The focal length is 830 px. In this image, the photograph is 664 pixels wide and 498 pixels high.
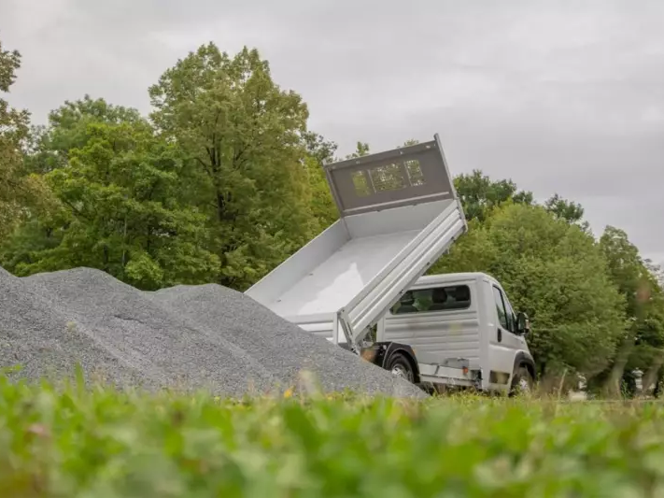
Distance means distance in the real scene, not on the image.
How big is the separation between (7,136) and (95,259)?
374 cm

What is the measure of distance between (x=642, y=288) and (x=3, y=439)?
1.70 m

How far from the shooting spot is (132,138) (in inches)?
874

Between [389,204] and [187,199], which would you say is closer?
[389,204]

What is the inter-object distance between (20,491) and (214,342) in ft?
22.9

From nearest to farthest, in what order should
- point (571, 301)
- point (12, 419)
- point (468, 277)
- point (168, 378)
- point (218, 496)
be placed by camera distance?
point (218, 496) < point (12, 419) < point (168, 378) < point (468, 277) < point (571, 301)

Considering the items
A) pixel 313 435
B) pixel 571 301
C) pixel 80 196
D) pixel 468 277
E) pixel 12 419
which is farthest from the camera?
pixel 80 196

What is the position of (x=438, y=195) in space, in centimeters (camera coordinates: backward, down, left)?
(-1200, -77, -153)

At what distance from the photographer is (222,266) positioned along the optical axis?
20412 mm

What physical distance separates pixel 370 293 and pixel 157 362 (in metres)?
3.32

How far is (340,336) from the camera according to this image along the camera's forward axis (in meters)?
9.58

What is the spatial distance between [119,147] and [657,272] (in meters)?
21.7

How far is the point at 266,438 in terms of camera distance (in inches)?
51.3

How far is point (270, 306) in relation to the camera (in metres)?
10.8

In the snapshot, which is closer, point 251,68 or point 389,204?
point 389,204

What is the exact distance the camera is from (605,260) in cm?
702

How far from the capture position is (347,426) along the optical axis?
1310 millimetres

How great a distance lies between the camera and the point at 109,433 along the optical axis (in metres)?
1.28

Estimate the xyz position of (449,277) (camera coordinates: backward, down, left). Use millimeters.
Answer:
(-11661, 405, -1645)

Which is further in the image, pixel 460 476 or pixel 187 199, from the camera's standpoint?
pixel 187 199

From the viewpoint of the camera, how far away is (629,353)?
2.71 metres

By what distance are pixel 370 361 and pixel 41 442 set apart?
8.82 metres

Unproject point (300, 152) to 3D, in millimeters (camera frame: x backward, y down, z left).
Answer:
(-21786, -2521, 833)
